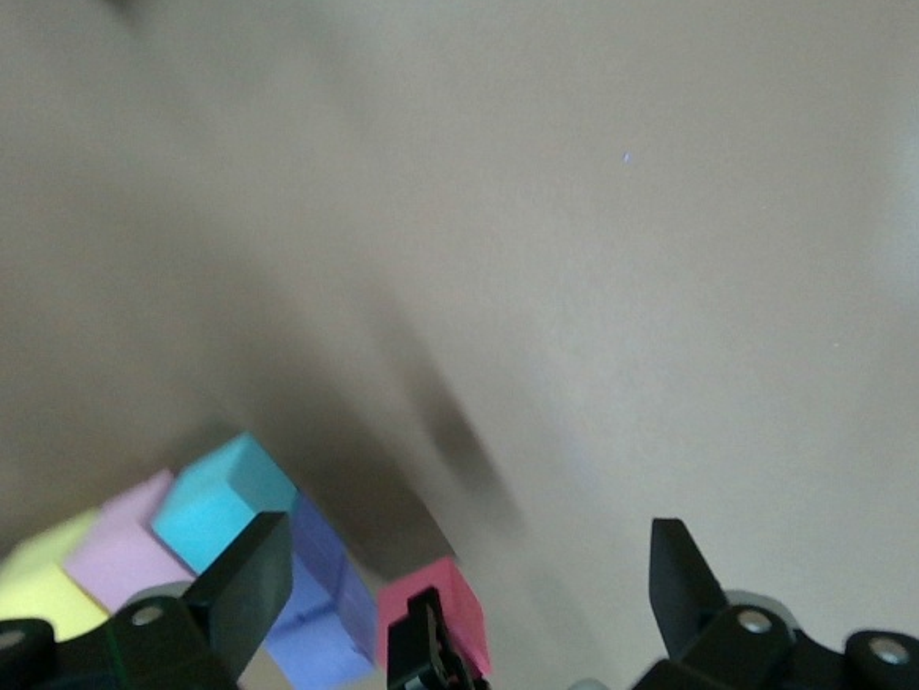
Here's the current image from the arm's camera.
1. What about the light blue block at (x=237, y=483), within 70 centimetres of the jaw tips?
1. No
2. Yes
2.
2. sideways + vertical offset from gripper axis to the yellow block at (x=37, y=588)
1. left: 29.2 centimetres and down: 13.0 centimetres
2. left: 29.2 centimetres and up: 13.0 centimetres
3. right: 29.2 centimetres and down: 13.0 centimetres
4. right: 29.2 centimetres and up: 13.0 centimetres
1.
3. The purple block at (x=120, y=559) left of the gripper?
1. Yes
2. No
1.
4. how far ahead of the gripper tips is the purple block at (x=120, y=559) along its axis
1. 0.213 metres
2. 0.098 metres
1.
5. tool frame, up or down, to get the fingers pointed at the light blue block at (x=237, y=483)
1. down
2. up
1.
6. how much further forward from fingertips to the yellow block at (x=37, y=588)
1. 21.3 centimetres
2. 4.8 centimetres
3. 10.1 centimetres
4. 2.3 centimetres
1.
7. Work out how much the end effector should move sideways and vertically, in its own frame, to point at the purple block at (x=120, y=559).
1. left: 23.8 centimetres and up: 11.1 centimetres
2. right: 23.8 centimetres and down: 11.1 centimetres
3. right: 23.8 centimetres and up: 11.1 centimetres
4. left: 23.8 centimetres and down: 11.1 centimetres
4.
